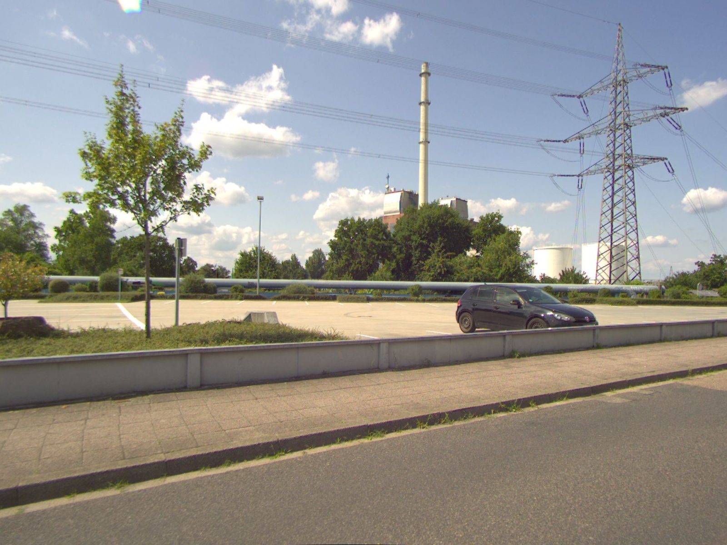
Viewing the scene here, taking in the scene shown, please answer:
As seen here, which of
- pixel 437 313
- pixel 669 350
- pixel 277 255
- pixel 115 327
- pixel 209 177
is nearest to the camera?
pixel 115 327

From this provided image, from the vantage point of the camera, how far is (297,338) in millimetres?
6662

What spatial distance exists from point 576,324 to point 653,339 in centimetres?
207

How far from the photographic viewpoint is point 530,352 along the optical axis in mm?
8333

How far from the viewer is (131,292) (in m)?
28.3

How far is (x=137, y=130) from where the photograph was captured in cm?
640

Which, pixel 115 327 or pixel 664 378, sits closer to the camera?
pixel 115 327

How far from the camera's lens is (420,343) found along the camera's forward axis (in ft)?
25.9

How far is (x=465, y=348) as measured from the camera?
27.6ft

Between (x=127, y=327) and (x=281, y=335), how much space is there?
6.75 ft

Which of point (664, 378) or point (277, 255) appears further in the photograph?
point (277, 255)

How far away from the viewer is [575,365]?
286 inches

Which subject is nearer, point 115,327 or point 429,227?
point 115,327

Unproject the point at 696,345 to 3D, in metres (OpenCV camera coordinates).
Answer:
(7.35, 1.56, 10.06)

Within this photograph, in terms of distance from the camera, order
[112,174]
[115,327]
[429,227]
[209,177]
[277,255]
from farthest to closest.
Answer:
[429,227] → [277,255] → [209,177] → [112,174] → [115,327]

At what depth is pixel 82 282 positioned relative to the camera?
102 ft

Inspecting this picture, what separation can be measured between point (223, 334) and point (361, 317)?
9.35m

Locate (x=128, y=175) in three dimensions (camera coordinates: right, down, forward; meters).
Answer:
(-3.60, -1.43, 6.78)

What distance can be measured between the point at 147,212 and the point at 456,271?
49.6m

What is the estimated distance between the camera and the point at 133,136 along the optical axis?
674 cm

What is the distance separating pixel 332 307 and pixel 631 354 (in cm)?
1311

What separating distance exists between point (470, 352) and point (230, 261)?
64.7 m

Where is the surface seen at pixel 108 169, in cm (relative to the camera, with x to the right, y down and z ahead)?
(-407, -158, 705)
